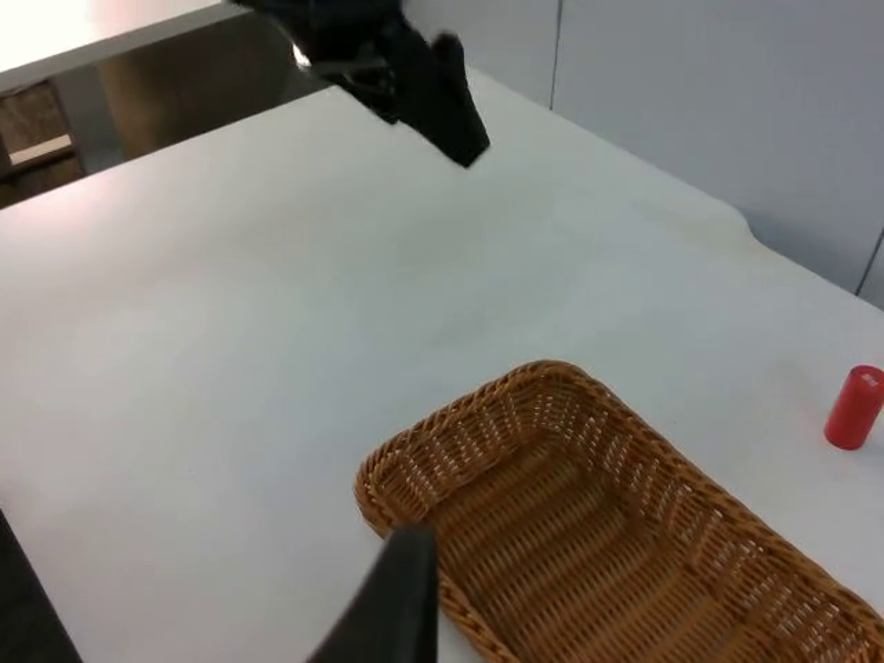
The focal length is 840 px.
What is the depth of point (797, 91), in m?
0.753
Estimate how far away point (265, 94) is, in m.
1.447
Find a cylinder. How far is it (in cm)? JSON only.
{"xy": [852, 408], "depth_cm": 60.8}
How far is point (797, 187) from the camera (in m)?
0.794
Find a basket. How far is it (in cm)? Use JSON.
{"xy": [553, 484], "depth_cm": 58.6}
